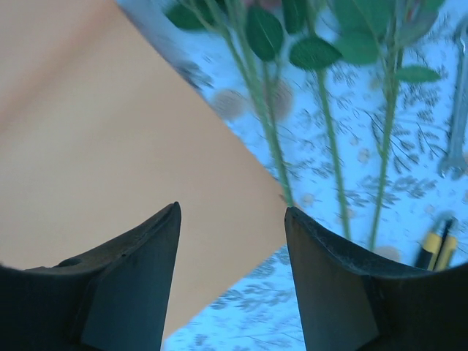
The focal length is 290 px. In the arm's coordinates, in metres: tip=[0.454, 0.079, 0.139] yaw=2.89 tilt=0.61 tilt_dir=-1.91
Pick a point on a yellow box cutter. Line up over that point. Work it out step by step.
Yellow box cutter: pixel (439, 245)
Spot straight below the gripper: (225, 160)
Gap right in the picture ≈ 0.230 m
Gap up in the picture ≈ -0.094 m
Picture right, in the arm's axes = (cos(yaw), sin(yaw)) = (cos(2.89), sin(2.89)) = (-0.969, 0.249)
Picture up, in the arm's axes = (-sin(yaw), cos(yaw)) = (-0.249, -0.969)
Move = gap right * picture right + gap up * picture up = 0.230 * (-0.969, 0.249) + (-0.094) * (-0.249, -0.969) = (-0.199, 0.148) m
Target = tip + move = (0.454, 0.079) + (-0.199, 0.148) = (0.255, 0.227) m
Distance to move = sqrt((-0.199)^2 + 0.148^2) = 0.248 m
Lined up already (within 0.02 m)? 0.248 >= 0.02, so no
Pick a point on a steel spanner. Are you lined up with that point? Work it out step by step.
Steel spanner: pixel (454, 162)
Spot straight below the gripper: (225, 160)
Gap right in the picture ≈ 0.234 m
Gap up in the picture ≈ -0.005 m
Picture right, in the arm's axes = (cos(yaw), sin(yaw)) = (cos(2.89), sin(2.89)) = (-0.969, 0.249)
Picture up, in the arm's axes = (-sin(yaw), cos(yaw)) = (-0.249, -0.969)
Move = gap right * picture right + gap up * picture up = 0.234 * (-0.969, 0.249) + (-0.005) * (-0.249, -0.969) = (-0.226, 0.063) m
Target = tip + move = (0.454, 0.079) + (-0.226, 0.063) = (0.228, 0.142) m
Distance to move = sqrt((-0.226)^2 + 0.063^2) = 0.235 m
Lined up (within 0.02 m)? 0.235 >= 0.02, so no
